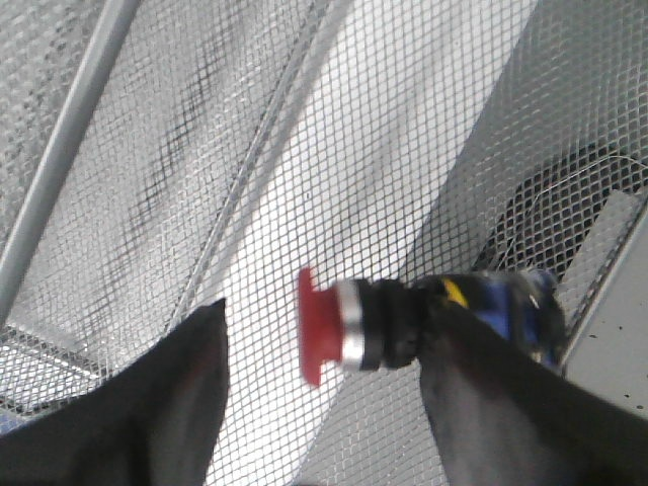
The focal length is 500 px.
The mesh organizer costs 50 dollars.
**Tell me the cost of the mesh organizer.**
50 dollars

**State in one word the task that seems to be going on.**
grasping

**What's the as-the-crow-flies distance from the surface at (337, 253) to the spot seen at (385, 324)? Roughly is fine. Spell it out.**
fourteen centimetres

**What's the distance to the surface at (303, 98) from the camera position? Roughly is fine. Spell it out.**
twenty-six centimetres

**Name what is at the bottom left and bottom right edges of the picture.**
dark gripper fingers

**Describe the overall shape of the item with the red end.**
roughly cylindrical

